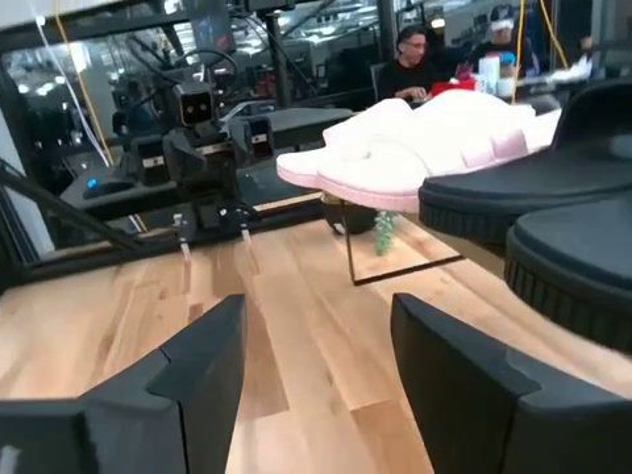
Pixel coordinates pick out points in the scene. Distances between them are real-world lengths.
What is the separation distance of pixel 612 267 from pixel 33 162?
4.00 meters

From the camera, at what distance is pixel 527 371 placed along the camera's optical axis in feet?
0.23

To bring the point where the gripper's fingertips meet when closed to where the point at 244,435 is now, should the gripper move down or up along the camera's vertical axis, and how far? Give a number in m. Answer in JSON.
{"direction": "down", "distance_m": 0.132}

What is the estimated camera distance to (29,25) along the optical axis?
3.00 m

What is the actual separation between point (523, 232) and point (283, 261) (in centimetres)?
48.3

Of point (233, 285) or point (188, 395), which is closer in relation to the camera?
point (188, 395)

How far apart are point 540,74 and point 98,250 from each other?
3.04 meters

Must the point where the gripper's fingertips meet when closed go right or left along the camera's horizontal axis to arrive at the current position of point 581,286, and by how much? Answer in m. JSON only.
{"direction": "right", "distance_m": 0.079}

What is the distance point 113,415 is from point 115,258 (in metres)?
0.76

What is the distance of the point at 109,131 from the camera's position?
3353 millimetres

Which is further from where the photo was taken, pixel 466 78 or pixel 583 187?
pixel 466 78

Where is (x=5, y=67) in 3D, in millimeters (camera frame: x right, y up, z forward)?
(-2352, 1284, 3047)

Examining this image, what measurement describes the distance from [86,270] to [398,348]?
0.74 meters

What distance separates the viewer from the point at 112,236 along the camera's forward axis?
2.323 ft

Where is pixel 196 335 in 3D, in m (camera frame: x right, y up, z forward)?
(-0.022, -0.018, 0.077)

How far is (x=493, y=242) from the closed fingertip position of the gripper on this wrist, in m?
0.12

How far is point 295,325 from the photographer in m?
0.46

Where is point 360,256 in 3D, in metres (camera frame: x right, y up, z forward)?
(0.060, -0.027, 0.605)

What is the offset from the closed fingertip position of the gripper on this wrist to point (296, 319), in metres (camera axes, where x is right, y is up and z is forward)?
(-0.024, -0.072, 0.362)

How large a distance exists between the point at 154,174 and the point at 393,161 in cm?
37.8

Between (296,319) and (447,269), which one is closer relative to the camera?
(296,319)

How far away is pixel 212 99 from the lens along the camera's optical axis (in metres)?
0.57

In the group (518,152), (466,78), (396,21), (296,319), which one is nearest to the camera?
(518,152)

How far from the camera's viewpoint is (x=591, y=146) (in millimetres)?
285

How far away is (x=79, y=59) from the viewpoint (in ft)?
10.31

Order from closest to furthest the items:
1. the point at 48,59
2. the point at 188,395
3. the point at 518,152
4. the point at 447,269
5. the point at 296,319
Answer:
1. the point at 188,395
2. the point at 518,152
3. the point at 296,319
4. the point at 447,269
5. the point at 48,59

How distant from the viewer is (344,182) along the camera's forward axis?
0.29 meters
